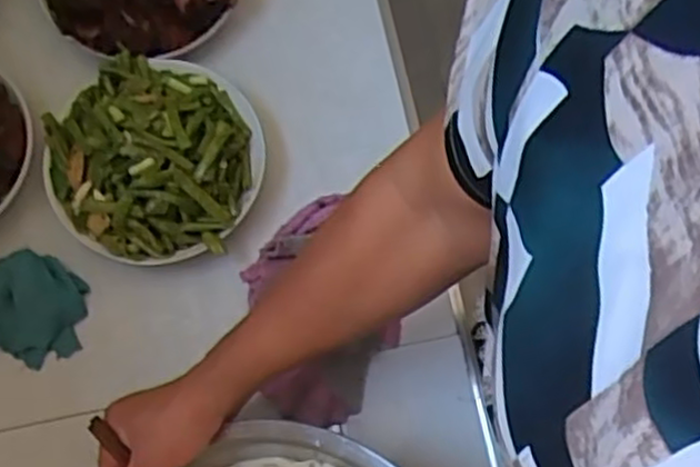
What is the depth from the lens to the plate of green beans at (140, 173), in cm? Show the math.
Opposite edges: (42, 159), (266, 159)
Real size across the line of sight ≈ 18.6 cm
Size in the image = 266 − 42 = 224 px
Focal length ≈ 780 px
Distance from the camera = focal length × real size ÷ size in the image = 780 × 18.6 ÷ 224 = 64.8 cm
